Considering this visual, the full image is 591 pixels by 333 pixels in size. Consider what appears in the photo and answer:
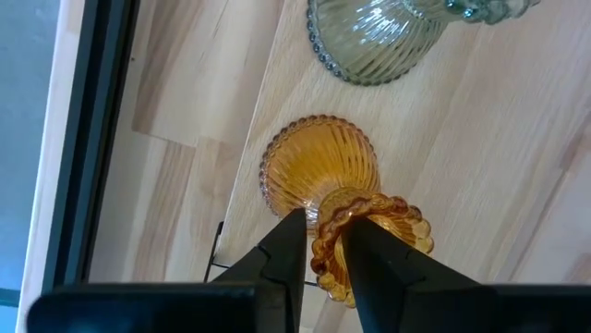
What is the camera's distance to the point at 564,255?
0.262m

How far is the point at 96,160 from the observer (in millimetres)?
209

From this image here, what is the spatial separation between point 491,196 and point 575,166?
0.366 feet

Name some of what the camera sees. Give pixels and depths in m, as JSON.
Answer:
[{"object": "green holder", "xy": [379, 37], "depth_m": 0.153}]

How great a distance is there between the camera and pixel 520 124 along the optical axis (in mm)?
191

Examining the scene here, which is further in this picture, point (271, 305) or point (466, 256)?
point (466, 256)

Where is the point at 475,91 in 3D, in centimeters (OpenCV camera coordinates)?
(11.1, -4.9, 18.7)

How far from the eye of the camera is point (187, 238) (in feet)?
0.779

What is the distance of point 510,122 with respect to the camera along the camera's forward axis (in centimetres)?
19.1

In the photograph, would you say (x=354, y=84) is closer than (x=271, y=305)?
No

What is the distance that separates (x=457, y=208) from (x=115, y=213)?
0.252 metres

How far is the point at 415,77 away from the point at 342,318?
0.680 feet

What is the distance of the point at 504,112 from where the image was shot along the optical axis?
7.47 inches

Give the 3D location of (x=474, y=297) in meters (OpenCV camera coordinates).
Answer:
(0.023, 0.017, 0.039)

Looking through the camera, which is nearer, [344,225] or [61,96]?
[344,225]

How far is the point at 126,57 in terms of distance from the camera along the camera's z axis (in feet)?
0.669

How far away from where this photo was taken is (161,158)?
224 mm

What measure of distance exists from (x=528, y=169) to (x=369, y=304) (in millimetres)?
185
